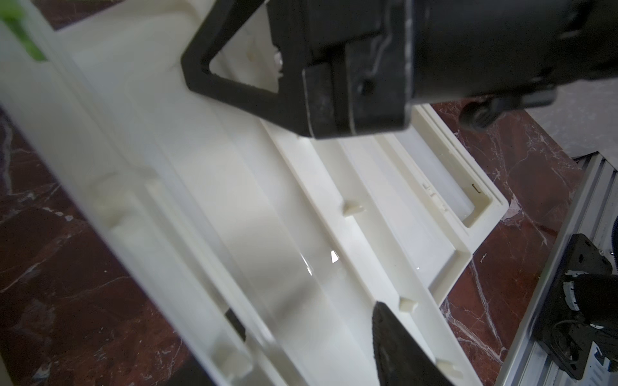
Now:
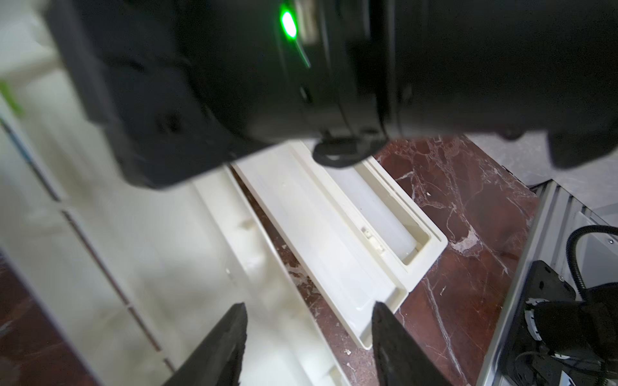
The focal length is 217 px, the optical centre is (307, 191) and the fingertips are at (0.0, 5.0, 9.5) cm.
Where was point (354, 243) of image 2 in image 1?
[414, 201]
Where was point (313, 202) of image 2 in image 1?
[371, 155]
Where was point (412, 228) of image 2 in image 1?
[468, 190]
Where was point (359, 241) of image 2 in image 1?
[418, 199]
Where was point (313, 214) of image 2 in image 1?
[371, 168]
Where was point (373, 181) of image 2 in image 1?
[431, 136]
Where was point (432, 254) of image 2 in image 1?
[493, 218]
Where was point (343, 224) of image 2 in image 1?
[402, 180]
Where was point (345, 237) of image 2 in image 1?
[404, 194]
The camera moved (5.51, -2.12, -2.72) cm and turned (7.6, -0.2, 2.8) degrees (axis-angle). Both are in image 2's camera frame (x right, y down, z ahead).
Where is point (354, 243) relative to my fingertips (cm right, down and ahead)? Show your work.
In image 1: (414, 201)
Lens distortion: small
Without the rotation = (414, 201) rotated by (-7.6, 0.2, -2.8) degrees = (417, 225)
Disparity in x = 417 - 354 = 63 px
Pixels from centre = 417 - 307 = 110 px
Depth = (focal length × move right - pixels from centre × move ahead) / disparity = (217 × 5.51 - 110 × (-2.72)) / 63 = (1195.67 - (-299.2)) / 63 = 1494.87 / 63 = 23.7 cm
Right of the camera ≈ 5.1 cm
Down from the camera ≈ 5.3 cm
Offset = (right, down, depth) - fingertips = (5.1, 5.3, 23.7) - (0.0, 5.0, 9.5) = (5.1, 0.3, 14.2) cm
Would the fingertips close on that exact spot? no
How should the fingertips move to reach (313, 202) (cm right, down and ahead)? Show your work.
In image 1: (371, 155)
Lens distortion: small
Without the rotation = (371, 155) rotated by (-7.6, 0.2, -2.8) degrees = (370, 181)
Disparity in x = 370 - 313 = 57 px
Pixels from centre = 370 - 307 = 63 px
Depth = (focal length × move right - pixels from centre × move ahead) / disparity = (217 × 5.51 - 63 × (-2.72)) / 57 = (1195.67 - (-171.36)) / 57 = 1367.03 / 57 = 24.0 cm
Right of the camera = (x - centre x) × depth / focal length = (313 - 307) × 24.0 / 217 = 0.7 cm
Down from the camera = (y - centre y) × depth / focal length = (202 - 191) × 24.0 / 217 = 1.2 cm
Offset = (right, down, depth) - fingertips = (0.7, 1.2, 24.0) - (0.0, 5.0, 9.5) = (0.7, -3.8, 14.5) cm
Would the fingertips close on that exact spot? no
